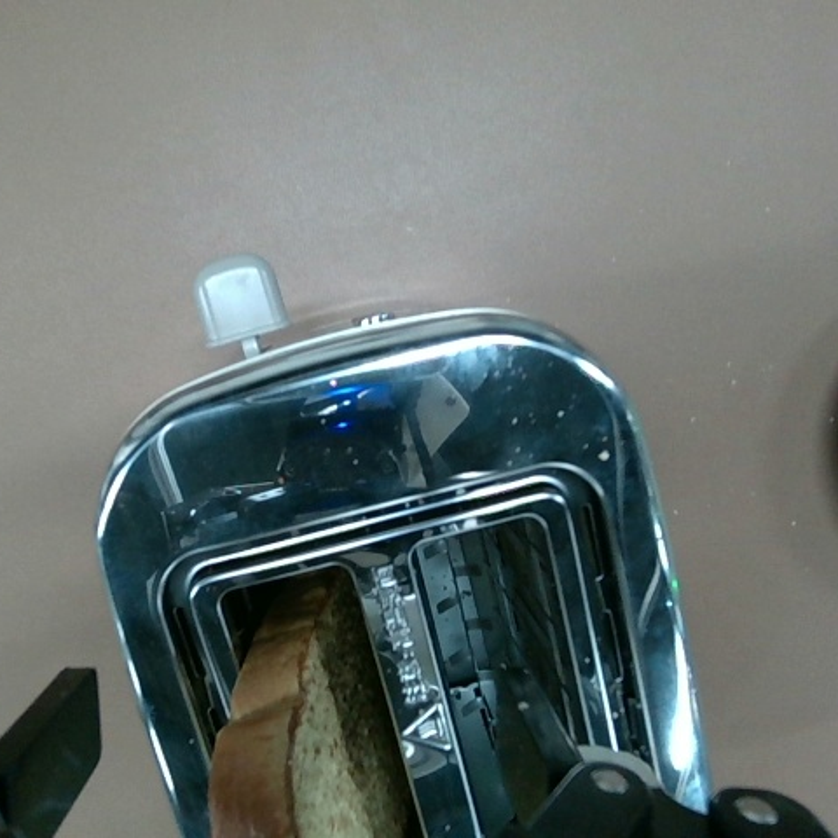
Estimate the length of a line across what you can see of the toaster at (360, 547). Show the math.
Actual size: about 14.7 cm
Opposite edges: (106, 577), (661, 512)
Size in the image = sqrt((661 - 106)^2 + (577 - 512)^2) = 559 px
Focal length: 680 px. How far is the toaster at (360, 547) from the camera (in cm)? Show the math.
Depth = focal length * actual size / size in the image = 680 * 14.7 / 559 = 17.9 cm
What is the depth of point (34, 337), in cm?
34.4
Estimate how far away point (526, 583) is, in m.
0.202
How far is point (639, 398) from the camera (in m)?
0.355
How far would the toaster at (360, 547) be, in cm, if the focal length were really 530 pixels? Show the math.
Depth = focal length * actual size / size in the image = 530 * 14.7 / 559 = 13.9 cm
